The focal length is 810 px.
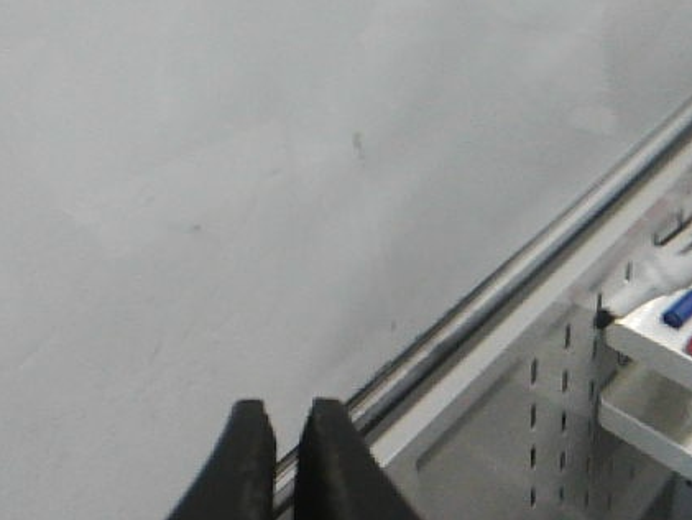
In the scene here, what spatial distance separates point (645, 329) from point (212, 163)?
40.5cm

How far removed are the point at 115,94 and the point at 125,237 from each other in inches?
1.76

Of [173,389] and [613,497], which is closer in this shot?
[173,389]

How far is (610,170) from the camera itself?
49.6 centimetres

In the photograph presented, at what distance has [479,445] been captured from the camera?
50.9 centimetres

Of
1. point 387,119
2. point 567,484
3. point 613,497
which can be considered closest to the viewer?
point 387,119

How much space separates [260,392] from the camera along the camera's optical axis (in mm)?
323

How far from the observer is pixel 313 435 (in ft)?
0.330

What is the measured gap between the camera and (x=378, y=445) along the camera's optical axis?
0.421m

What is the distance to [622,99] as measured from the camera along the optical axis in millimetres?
471

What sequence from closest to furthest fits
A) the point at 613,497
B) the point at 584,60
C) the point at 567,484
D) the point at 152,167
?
1. the point at 152,167
2. the point at 584,60
3. the point at 567,484
4. the point at 613,497

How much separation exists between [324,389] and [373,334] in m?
0.034

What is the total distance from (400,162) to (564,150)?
14.4 centimetres

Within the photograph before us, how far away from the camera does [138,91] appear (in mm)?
229

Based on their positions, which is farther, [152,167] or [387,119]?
[387,119]

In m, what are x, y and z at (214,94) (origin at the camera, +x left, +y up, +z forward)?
(0.041, 0.052, 0.249)

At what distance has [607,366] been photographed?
62.6 cm

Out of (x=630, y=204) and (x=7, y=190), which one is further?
(x=630, y=204)

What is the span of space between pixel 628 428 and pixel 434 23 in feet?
1.341

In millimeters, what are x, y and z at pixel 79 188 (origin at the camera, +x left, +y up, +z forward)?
(76, 20, 226)

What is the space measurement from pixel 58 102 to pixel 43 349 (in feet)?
0.242

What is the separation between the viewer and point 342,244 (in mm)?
326

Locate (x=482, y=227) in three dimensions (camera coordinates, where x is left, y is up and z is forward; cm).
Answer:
(-6.7, 1.6, 40.6)
